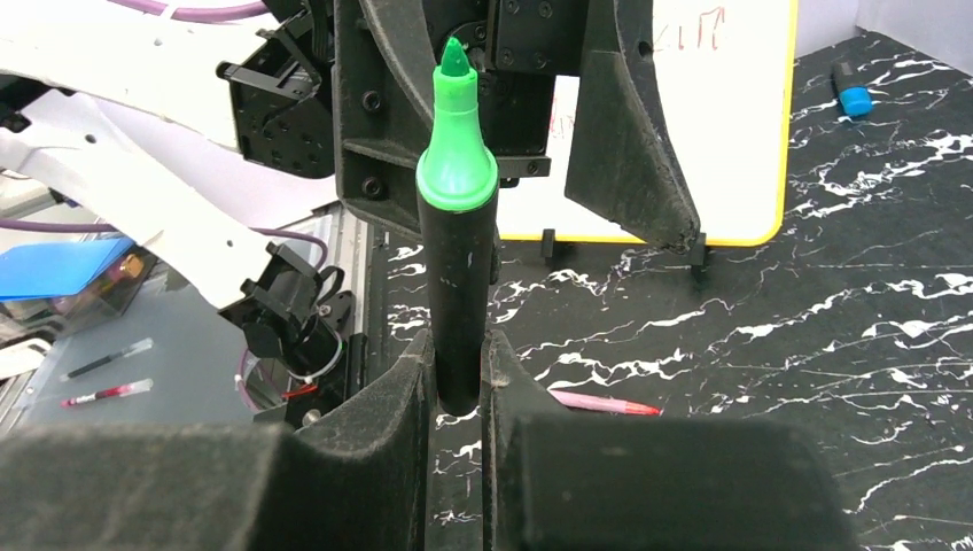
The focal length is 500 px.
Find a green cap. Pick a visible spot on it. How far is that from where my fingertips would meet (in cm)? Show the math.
Where the fingertips would meet: pixel (460, 339), depth ≈ 14.9 cm
Green cap: pixel (457, 175), depth ≈ 9.4 cm
Ahead = object depth − fingertip depth = 9.4 − 14.9 = -5.5 cm
Right of the fingertips ≈ 0.2 cm
Down from the fingertips ≈ -3.8 cm
Distance = √(ahead² + right² + down²) = √((-5.5)² + 0.2² + (-3.8)²) = 6.7 cm
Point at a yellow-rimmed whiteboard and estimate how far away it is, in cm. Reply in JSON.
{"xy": [724, 39], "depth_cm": 42.8}
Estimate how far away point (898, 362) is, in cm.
37.1
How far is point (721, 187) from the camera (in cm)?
44.7
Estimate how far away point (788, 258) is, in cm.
46.2
